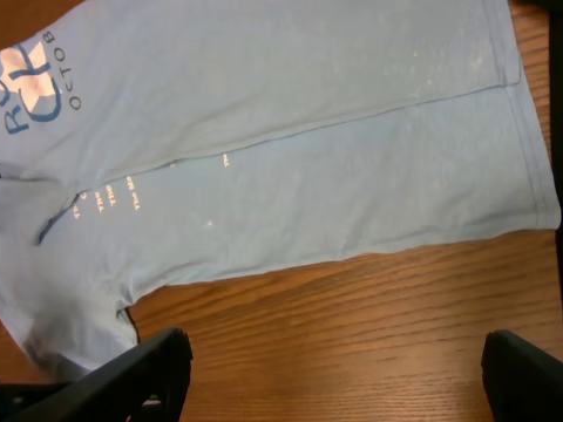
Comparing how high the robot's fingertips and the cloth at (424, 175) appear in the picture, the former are lower.
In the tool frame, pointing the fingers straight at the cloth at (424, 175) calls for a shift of 0.069 m right and 0.030 m down.
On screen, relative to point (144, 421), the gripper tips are higher.
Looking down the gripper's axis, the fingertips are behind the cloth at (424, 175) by 0.215 m.
